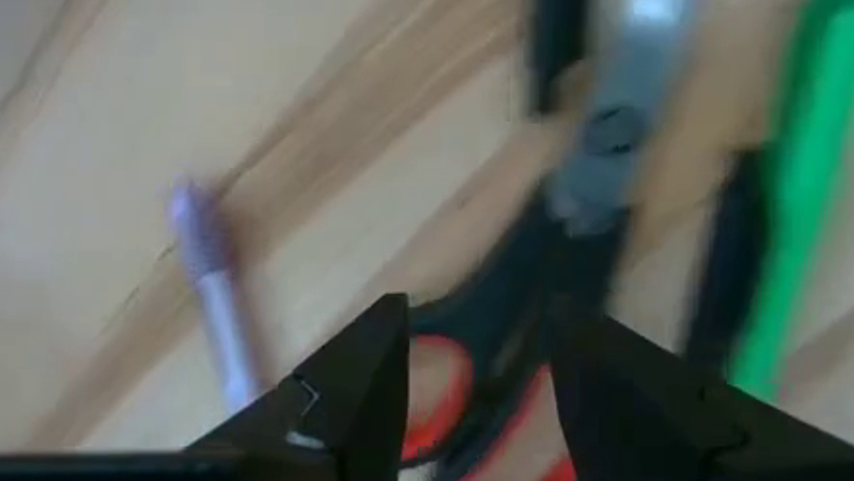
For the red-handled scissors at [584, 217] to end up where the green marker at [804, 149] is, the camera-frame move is 5 centimeters right, 2 centimeters up and 1 centimeter back.
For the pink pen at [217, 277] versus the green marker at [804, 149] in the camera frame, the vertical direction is down.
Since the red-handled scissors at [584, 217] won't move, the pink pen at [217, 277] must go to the right in the image to meet it.
